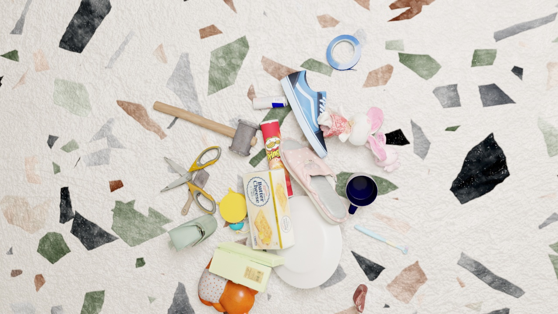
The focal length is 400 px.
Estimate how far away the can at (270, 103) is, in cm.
110.6
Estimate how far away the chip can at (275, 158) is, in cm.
110.1
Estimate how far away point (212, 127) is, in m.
1.114
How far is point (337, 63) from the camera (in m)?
1.064
